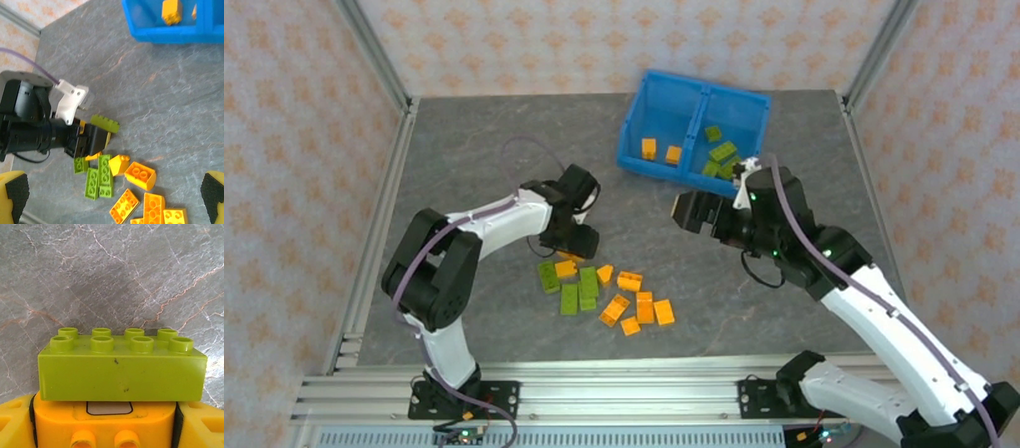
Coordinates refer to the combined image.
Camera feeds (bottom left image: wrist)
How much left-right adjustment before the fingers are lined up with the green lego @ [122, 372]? Right: 0.7 cm
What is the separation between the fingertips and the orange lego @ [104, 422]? Approximately 2.6 cm
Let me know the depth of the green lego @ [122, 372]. Approximately 7.1 cm
